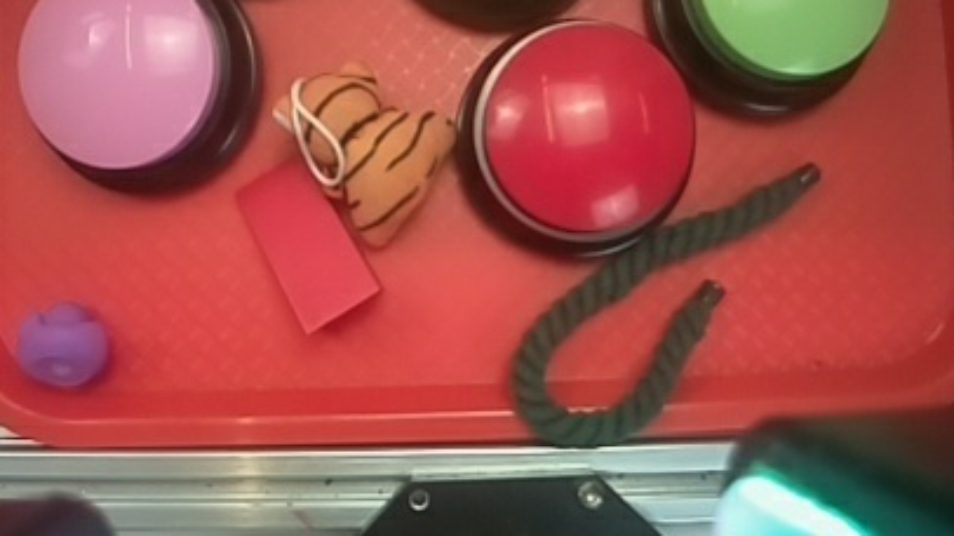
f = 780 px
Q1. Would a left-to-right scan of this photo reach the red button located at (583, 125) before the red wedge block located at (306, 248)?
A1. no

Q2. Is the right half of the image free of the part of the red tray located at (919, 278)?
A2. no

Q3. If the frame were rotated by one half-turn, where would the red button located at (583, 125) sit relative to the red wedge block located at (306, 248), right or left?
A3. left

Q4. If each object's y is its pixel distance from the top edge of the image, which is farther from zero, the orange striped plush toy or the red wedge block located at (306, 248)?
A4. the red wedge block

